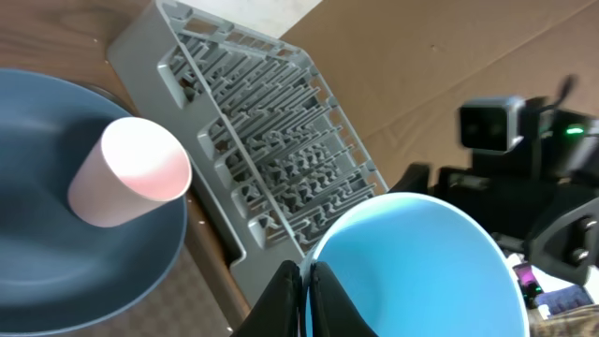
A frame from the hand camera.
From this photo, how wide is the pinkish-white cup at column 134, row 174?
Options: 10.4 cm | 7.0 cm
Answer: 7.0 cm
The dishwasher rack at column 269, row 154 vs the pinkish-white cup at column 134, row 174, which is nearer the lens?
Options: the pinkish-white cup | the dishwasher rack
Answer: the pinkish-white cup
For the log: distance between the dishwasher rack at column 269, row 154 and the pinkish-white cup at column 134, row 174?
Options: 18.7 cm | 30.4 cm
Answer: 30.4 cm
